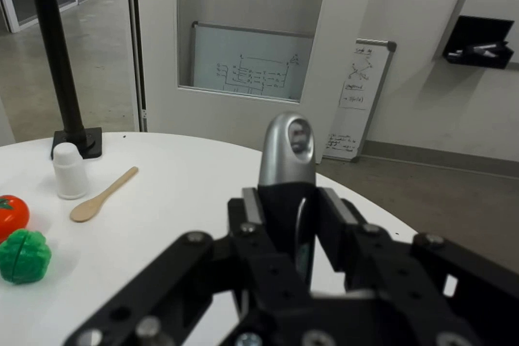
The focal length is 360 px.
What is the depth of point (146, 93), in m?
1.806
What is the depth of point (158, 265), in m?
0.104
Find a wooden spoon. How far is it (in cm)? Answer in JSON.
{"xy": [83, 212], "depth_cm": 48.2}
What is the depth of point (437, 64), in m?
1.648
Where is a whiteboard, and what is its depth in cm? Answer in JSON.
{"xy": [368, 68], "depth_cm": 168.1}
